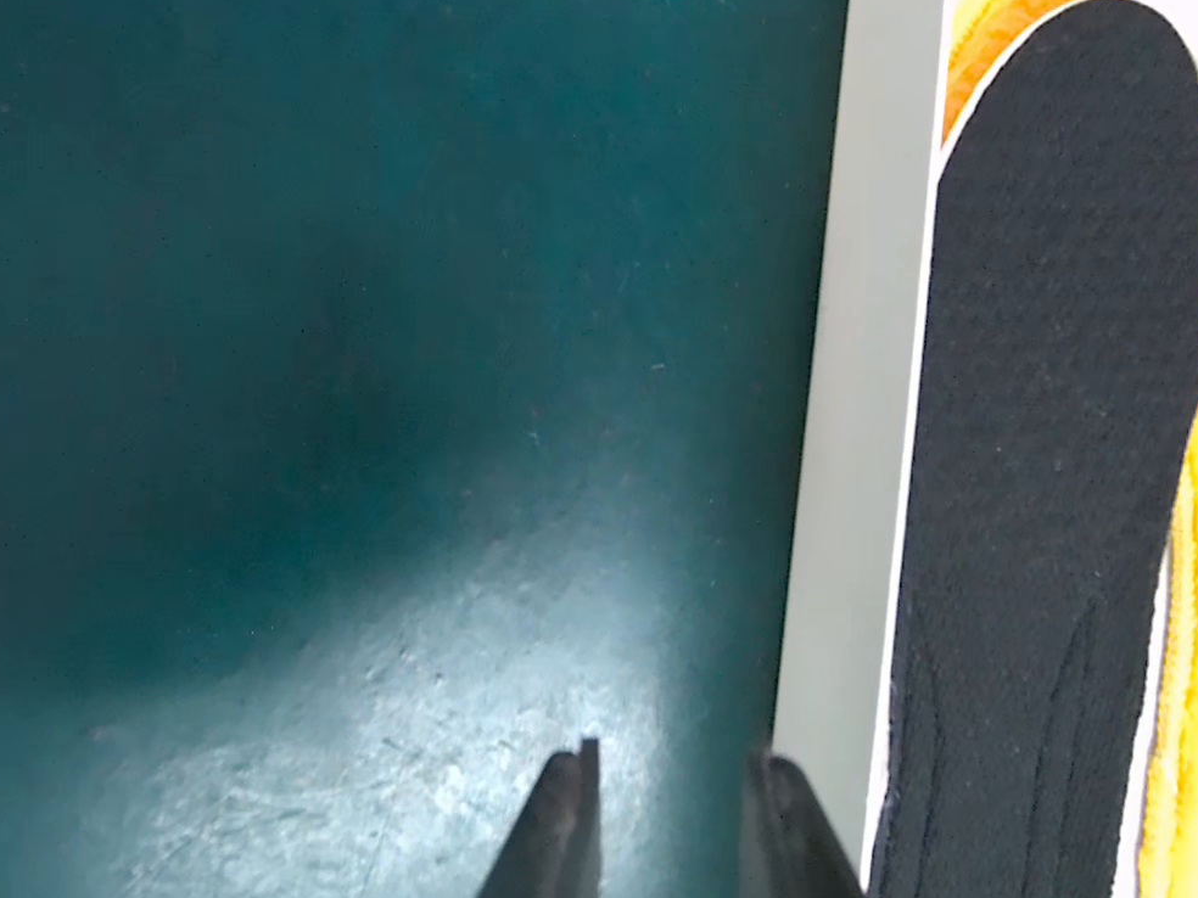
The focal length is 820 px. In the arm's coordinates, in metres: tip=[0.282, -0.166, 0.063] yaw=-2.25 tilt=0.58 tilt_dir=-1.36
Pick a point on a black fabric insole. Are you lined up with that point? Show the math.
Black fabric insole: at (1068, 296)
Where the gripper would land: (565, 641)
Error right in the picture ≈ 0.101 m
Error up in the picture ≈ 0.057 m
Picture right, in the arm's axes = (cos(yaw), sin(yaw)) = (cos(-2.25), sin(-2.25)) = (-0.628, -0.778)
Picture up, in the arm's axes = (-sin(yaw), cos(yaw)) = (0.778, -0.628)
Move = error right * picture right + error up * picture up = 0.101 * (-0.628, -0.778) + 0.057 * (0.778, -0.628) = (-0.019, -0.114) m
Target = tip + move = (0.282, -0.166) + (-0.019, -0.114) = (0.263, -0.280) m
Length of the move = sqrt((-0.019)^2 + (-0.114)^2) = 0.116 m
Lined up (within 0.02 m)? 0.116 >= 0.02, so no
